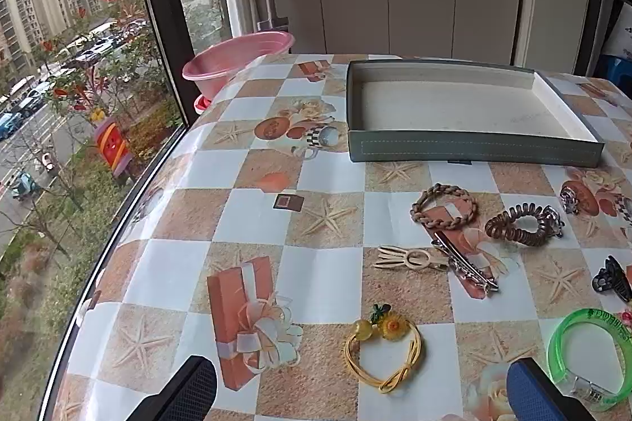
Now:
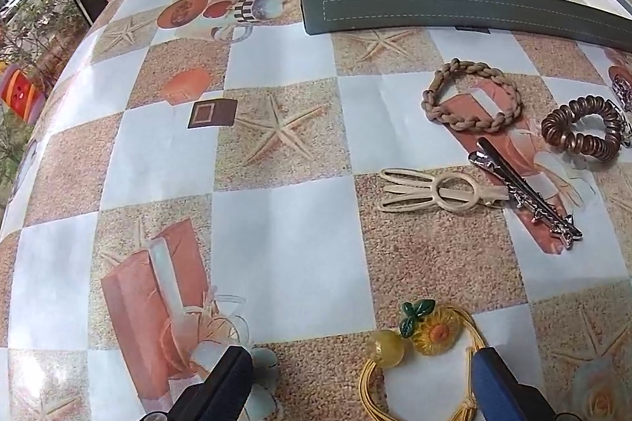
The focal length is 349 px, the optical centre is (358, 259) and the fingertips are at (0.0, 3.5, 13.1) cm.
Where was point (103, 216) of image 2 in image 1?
[214, 245]
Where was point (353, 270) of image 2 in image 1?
[352, 294]
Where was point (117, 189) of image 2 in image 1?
[225, 232]
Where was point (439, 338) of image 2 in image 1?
[392, 328]
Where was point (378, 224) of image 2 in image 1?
[371, 273]
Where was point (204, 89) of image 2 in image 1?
[284, 187]
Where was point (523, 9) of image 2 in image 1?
[498, 146]
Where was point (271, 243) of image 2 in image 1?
[311, 275]
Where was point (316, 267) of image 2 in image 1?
[332, 290]
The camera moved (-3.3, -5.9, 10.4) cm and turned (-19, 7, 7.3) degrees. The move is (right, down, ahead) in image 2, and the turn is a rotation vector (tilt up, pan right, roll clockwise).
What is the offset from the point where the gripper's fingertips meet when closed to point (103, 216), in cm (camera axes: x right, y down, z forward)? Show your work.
Same point in image 1: (214, 245)
Lens distortion: too large to triangulate
Depth ~ 13.6 cm
Right of the camera ~ -12.4 cm
Down from the camera ~ -2.1 cm
Offset = (right, down, depth) - fingertips = (-12.4, -2.1, 13.6) - (0.0, 3.5, 13.1) = (-12.4, -5.6, 0.5) cm
If I closed now, would that point be between the fingertips? no
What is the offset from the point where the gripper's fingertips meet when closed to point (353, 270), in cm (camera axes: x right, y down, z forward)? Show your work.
Same point in image 1: (352, 294)
Lens distortion: small
Corrected for the turn = (352, 294) rotated by (19, -7, -7.3) degrees = (305, 180)
Parallax in y = 180 - 270 = -90 px
Pixels from centre = 180 - 259 = -79 px
Depth = (focal length * move down - pixels from centre * move ahead) / parallax = (349 * (-5.9) - (-79) * 10.4) / (-90) = (-2059.1 - (-821.6)) / (-90) = -1237.5 / (-90) = 13.8 cm
Right of the camera = (x - centre x) * depth / focal length = (353 - 358) * 13.8 / 349 = -0.2 cm
Down from the camera = (y - centre y) * depth / focal length = (270 - 259) * 13.8 / 349 = 0.4 cm
Offset = (right, down, depth) - fingertips = (-0.2, 0.4, 13.8) - (0.0, 3.5, 13.1) = (-0.2, -3.1, 0.7) cm
If I closed now, would that point be between the fingertips? no
